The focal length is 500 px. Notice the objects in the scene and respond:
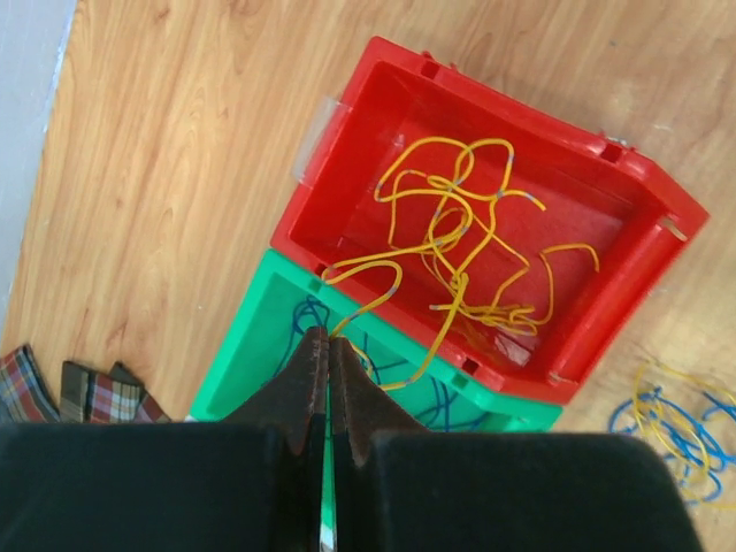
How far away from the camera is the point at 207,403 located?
0.292 metres

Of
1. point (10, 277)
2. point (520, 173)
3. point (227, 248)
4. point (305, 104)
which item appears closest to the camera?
point (520, 173)

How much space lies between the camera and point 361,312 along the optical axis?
25.5 centimetres

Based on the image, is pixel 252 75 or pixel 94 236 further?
pixel 94 236

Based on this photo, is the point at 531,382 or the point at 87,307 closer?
the point at 531,382

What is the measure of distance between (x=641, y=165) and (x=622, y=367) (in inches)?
5.23

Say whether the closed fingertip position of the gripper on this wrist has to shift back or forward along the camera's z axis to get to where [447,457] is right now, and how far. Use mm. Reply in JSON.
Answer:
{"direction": "back", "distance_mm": 115}

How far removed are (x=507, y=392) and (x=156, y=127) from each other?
12.56 inches

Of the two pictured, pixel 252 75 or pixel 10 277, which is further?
pixel 10 277

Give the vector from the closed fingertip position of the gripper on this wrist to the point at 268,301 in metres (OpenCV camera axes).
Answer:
(-0.046, -0.005, 0.134)

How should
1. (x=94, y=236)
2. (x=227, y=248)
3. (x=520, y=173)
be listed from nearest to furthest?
(x=520, y=173) → (x=227, y=248) → (x=94, y=236)

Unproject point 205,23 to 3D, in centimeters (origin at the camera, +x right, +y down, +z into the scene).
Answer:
(-11.9, -18.5, 35.5)

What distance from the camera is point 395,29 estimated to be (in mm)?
314

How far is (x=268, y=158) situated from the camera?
0.351 meters

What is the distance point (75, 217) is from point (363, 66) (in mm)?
309

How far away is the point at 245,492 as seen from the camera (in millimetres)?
31

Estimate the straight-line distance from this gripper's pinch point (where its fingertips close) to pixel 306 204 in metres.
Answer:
0.128

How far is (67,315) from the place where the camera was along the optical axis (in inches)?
16.89

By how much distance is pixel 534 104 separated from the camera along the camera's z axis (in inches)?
11.62

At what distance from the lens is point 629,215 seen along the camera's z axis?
27.7 centimetres

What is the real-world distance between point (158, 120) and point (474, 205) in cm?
25.1

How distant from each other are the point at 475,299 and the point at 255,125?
7.66 inches

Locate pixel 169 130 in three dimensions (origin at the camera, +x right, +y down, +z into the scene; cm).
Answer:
(-15.4, -11.3, 37.4)

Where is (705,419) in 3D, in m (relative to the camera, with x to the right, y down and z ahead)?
(0.187, 0.080, 0.286)

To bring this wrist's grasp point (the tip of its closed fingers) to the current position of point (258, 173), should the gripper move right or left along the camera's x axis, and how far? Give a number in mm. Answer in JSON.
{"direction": "left", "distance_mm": 68}

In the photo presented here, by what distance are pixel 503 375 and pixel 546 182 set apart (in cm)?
12.1

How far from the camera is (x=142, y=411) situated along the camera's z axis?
1.334 ft
